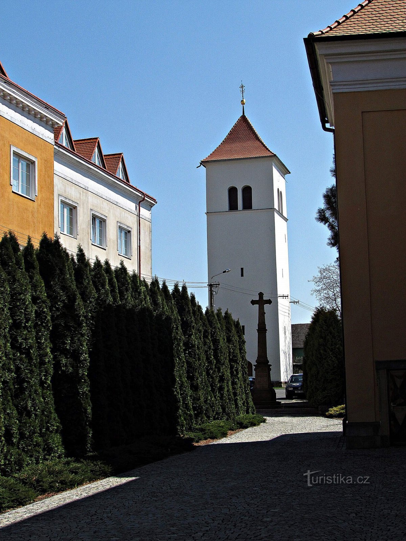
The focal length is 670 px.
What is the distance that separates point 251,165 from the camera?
64250 millimetres

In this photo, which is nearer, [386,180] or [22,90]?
[386,180]

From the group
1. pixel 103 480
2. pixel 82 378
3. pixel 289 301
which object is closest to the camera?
pixel 103 480

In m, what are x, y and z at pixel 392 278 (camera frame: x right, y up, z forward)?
(3.45, -0.14, 12.09)

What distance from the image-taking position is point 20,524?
22.4 feet

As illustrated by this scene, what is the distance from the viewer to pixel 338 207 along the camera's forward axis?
12.6 metres

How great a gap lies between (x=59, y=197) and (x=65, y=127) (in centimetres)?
319

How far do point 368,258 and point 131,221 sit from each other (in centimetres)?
2209

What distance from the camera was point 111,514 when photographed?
281 inches

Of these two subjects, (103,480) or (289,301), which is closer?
(103,480)

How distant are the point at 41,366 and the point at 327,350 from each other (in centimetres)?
1404

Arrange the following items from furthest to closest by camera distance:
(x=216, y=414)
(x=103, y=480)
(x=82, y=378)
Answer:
(x=216, y=414) → (x=82, y=378) → (x=103, y=480)

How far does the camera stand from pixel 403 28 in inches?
486

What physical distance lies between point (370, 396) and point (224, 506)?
5150 millimetres

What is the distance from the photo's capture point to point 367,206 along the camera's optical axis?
1238cm

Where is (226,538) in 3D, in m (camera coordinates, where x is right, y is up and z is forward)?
(0.21, -2.42, 6.02)

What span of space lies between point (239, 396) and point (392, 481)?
12209 mm

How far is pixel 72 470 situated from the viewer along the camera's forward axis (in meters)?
9.43

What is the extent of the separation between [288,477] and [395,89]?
24.5 feet

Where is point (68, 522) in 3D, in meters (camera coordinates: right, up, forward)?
(-1.39, -2.60, 6.86)

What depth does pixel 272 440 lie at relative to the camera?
47.5 feet

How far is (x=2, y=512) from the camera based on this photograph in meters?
7.52

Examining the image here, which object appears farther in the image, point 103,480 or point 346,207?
point 346,207
